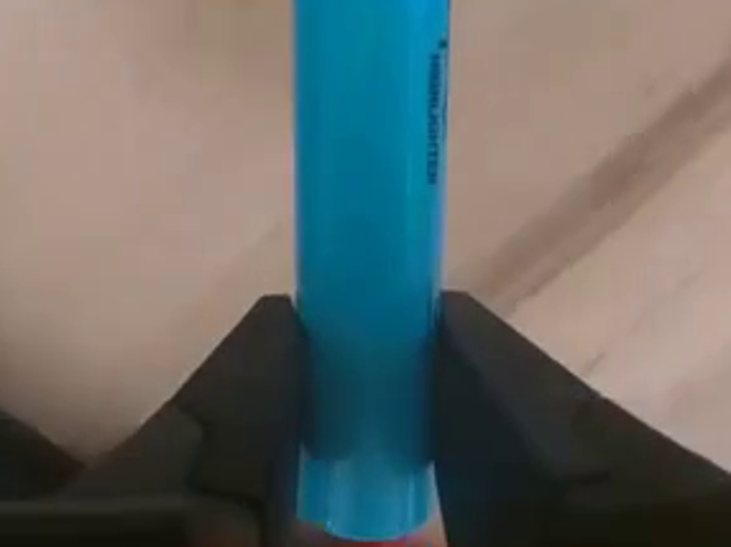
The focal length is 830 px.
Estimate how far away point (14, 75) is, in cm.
16.4
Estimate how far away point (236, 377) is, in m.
0.079
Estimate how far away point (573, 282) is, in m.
0.177
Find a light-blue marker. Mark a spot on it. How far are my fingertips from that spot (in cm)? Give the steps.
Where the fingertips would meet: pixel (355, 331), depth ~ 10.9 cm
Light-blue marker: pixel (366, 29), depth ~ 8.3 cm
Forward = object depth - fingertip depth = 8.3 - 10.9 = -2.6 cm
Right of the fingertips ~ -0.1 cm
Down from the fingertips ~ -3.5 cm
Straight-line distance = sqrt(forward**2 + right**2 + down**2) = sqrt((-2.6)**2 + (-0.1)**2 + (-3.5)**2) = 4.4 cm
